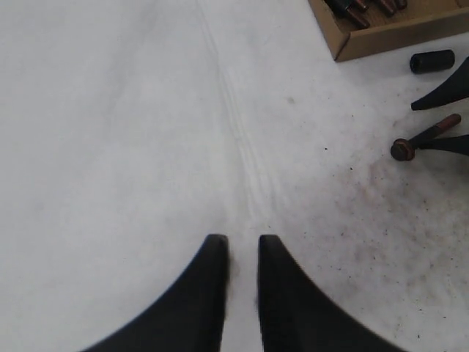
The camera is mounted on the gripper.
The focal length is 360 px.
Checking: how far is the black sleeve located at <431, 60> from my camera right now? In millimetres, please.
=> approx. 330mm
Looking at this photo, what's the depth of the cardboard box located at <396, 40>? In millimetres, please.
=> approx. 337mm
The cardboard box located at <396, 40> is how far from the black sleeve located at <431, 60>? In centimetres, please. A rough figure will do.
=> approx. 4cm
